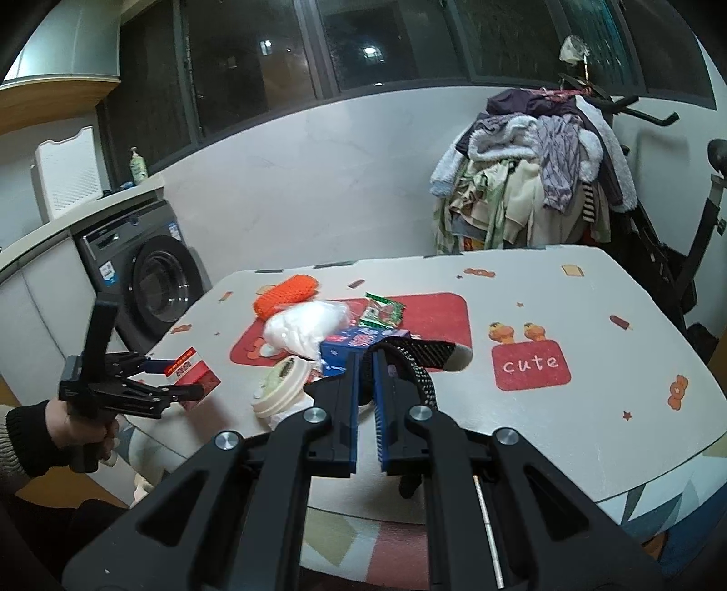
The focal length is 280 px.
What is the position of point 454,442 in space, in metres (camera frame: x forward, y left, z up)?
(0.064, -0.024, -0.040)

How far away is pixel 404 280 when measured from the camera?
0.526m

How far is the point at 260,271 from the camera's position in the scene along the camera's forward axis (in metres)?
0.733

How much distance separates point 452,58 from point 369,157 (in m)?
0.763

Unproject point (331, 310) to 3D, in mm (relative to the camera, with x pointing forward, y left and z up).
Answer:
(378, 43, -26)

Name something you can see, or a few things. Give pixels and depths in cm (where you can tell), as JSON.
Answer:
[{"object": "pump bottle", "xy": [137, 165]}, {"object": "table", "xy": [568, 432], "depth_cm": 18.7}, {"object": "front-loading washing machine", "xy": [157, 284], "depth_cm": 106.2}, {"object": "counter", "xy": [82, 214]}, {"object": "exercise bike", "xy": [704, 228]}]

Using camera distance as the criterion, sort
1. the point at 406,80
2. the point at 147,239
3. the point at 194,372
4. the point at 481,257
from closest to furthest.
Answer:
the point at 194,372
the point at 481,257
the point at 147,239
the point at 406,80

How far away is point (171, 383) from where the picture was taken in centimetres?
25.8

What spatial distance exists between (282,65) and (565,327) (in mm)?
1524

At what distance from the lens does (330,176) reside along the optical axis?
114.7cm

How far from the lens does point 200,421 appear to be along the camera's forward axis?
0.302 metres

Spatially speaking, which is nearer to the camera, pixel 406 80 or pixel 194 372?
pixel 194 372

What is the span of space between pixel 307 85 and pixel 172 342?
1261mm

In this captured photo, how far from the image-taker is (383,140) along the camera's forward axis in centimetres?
107.6

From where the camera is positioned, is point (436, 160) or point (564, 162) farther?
point (436, 160)

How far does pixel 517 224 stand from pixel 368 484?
2.377ft

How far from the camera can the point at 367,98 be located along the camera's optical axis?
3.230ft

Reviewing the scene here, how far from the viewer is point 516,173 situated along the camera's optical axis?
2.226 ft
